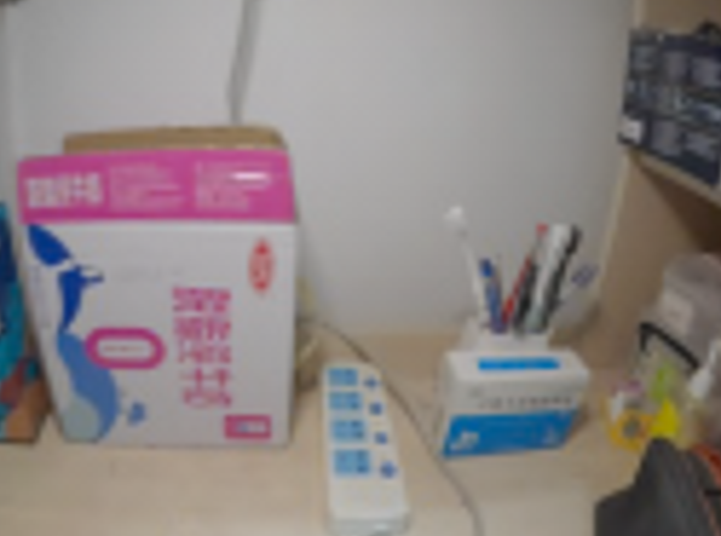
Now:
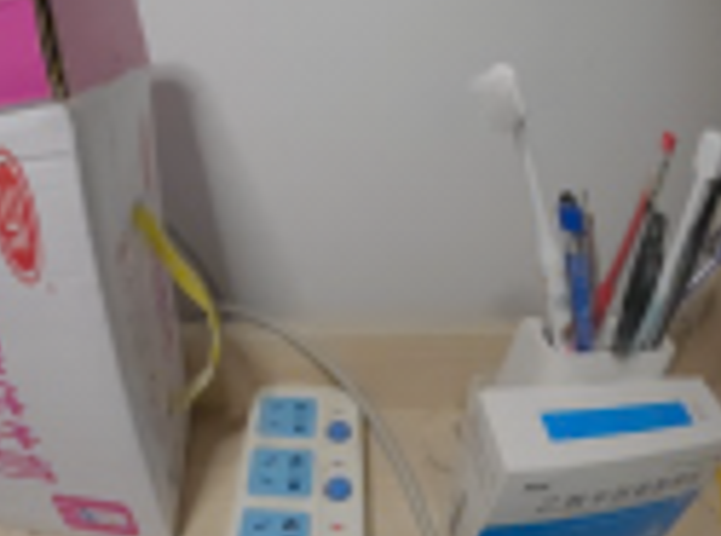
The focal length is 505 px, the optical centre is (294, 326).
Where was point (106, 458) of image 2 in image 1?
[269, 386]
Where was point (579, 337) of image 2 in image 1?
[495, 325]
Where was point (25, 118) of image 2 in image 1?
[280, 228]
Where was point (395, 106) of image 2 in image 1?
[398, 203]
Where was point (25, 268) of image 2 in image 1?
[261, 288]
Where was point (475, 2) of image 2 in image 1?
[447, 141]
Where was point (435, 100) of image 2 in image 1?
[421, 199]
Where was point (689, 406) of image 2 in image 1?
[560, 360]
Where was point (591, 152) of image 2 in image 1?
[513, 224]
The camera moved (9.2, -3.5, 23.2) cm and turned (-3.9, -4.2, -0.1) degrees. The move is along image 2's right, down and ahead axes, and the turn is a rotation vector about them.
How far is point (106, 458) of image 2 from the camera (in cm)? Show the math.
In image 1: (269, 386)
Lens distortion: too large to triangulate
Estimated depth ≈ 20.6 cm
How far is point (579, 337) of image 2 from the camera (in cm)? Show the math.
In image 1: (495, 325)
Lens distortion: too large to triangulate
Estimated depth ≈ 21.0 cm
